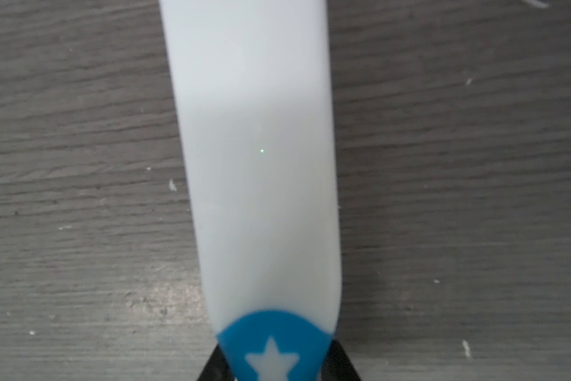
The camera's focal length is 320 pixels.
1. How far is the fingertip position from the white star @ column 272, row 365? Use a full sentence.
The straight-line distance between the gripper tips and the white star @ column 272, row 365 is 2.0 centimetres.
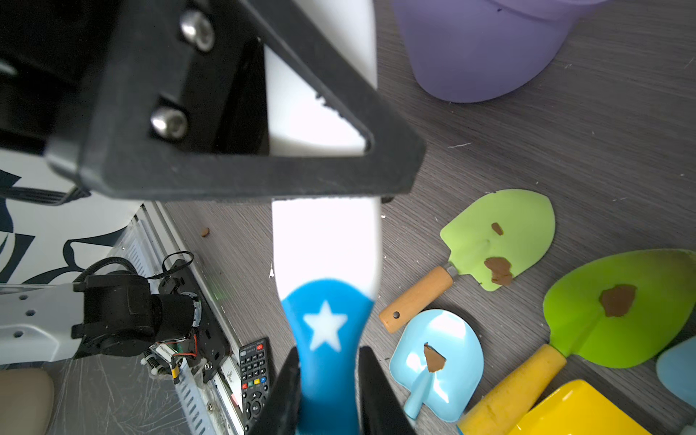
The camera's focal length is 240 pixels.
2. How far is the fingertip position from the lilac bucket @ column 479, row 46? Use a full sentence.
The straight-line distance between the gripper tips and the lilac bucket @ column 479, row 46 is 25.5 centimetres.
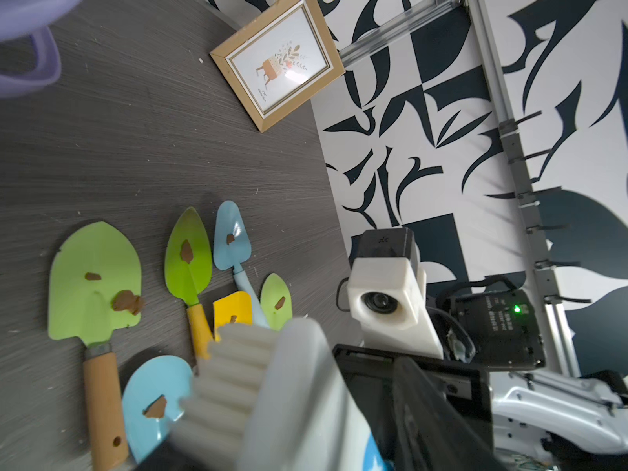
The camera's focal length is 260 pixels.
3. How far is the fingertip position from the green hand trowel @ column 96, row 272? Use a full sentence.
The straight-line distance between the gripper tips and the green hand trowel @ column 96, row 272 is 24.7 centimetres.
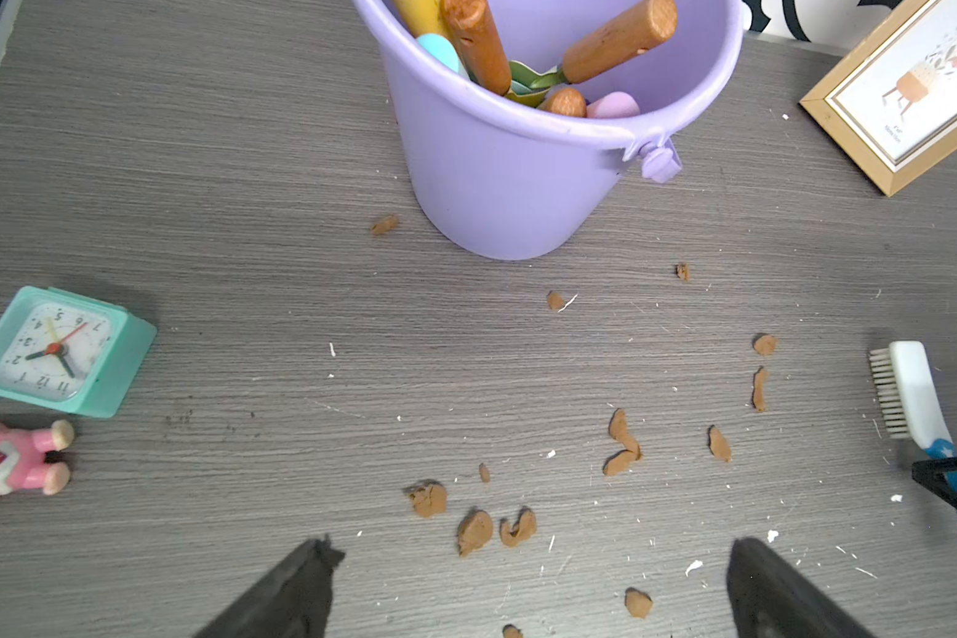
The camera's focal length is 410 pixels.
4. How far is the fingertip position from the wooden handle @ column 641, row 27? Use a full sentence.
The straight-line distance between the gripper tips and the wooden handle @ column 641, row 27 is 24.2 centimetres.
